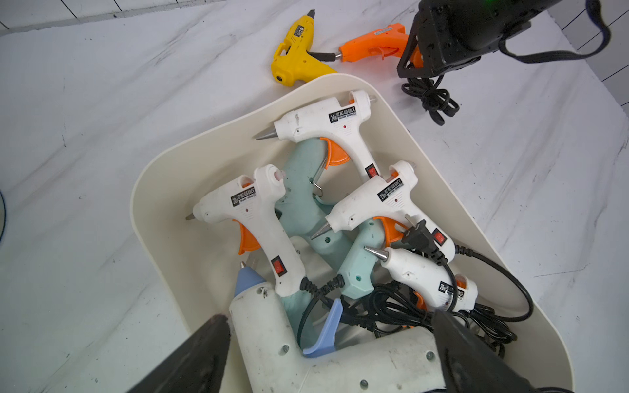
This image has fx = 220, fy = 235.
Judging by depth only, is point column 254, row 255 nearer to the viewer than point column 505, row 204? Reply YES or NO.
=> YES
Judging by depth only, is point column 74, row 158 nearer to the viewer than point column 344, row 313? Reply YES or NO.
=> NO
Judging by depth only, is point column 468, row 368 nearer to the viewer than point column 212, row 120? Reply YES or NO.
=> YES
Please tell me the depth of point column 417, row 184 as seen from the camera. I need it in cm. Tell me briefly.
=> 24.0 centimeters or so.
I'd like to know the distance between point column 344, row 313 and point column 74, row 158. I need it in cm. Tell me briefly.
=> I get 33.2 centimeters.
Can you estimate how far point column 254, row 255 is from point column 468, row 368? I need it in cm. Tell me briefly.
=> Estimated: 21.2 centimeters.
